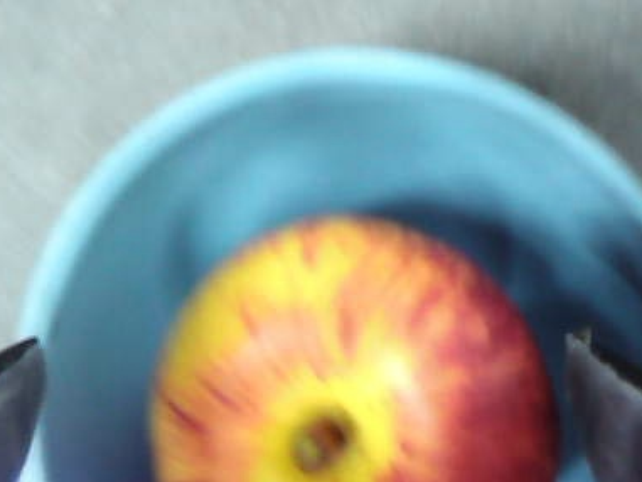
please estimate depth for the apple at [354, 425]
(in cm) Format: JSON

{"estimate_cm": 12.0}

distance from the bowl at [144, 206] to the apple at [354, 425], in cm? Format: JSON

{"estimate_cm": 5.9}

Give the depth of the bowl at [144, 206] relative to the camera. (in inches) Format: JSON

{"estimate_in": 5.7}

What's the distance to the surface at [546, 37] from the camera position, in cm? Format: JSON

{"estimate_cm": 17.5}

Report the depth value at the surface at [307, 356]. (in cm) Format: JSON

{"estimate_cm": 11.9}

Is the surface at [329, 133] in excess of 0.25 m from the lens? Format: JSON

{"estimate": false}

